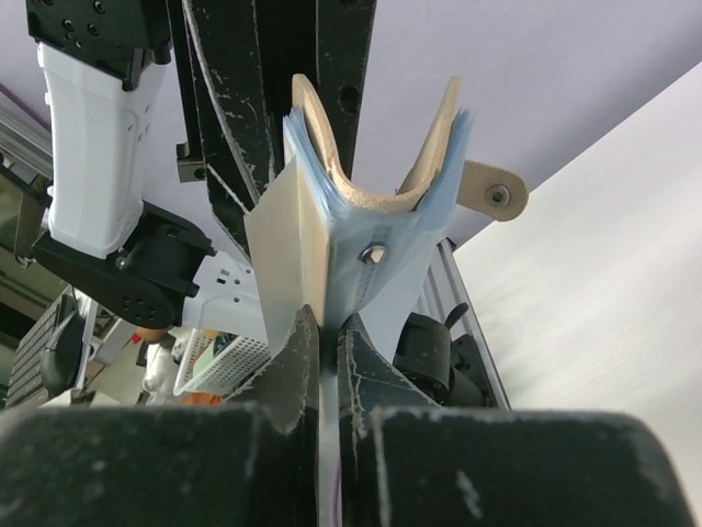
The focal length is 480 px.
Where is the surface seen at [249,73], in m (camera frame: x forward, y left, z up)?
(0.153, 0.033, 0.062)

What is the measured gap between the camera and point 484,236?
0.700m

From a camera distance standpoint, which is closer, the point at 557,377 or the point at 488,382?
the point at 557,377

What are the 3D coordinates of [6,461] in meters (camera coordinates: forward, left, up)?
(0.031, 0.023, -0.013)

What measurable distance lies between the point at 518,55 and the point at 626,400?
432 millimetres

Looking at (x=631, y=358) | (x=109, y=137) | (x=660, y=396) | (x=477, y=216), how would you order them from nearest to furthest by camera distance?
(x=109, y=137), (x=660, y=396), (x=631, y=358), (x=477, y=216)

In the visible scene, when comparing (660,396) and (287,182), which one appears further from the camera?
(660,396)

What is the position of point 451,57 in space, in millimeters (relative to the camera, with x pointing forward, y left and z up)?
(610, -128, 264)

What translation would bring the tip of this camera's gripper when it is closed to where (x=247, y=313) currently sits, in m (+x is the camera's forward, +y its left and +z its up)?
(0.270, 0.086, -0.027)

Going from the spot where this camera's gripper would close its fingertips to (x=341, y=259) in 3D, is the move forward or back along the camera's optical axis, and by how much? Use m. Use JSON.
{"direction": "back", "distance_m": 0.033}

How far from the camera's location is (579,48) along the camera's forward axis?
60.9 cm

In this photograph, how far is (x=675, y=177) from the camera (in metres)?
0.515

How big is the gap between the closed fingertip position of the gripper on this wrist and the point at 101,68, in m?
0.213

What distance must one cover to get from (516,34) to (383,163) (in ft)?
0.766

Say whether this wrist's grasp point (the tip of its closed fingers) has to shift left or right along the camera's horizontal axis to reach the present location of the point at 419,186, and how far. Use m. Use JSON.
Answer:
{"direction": "right", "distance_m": 0.022}

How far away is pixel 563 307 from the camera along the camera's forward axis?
0.524m

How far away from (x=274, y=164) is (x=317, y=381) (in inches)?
3.76

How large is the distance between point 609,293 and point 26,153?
29.42 inches

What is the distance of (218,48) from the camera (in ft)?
0.488

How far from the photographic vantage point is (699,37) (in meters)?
0.603

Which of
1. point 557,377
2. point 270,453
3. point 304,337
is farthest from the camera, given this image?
point 557,377

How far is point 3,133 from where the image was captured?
61.8cm

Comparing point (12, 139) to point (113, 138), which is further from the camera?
point (12, 139)

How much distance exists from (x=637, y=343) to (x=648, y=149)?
0.255 meters

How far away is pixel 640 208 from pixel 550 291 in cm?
13.0

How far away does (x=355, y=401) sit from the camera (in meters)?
0.079

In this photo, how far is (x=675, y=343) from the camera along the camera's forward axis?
1.368ft
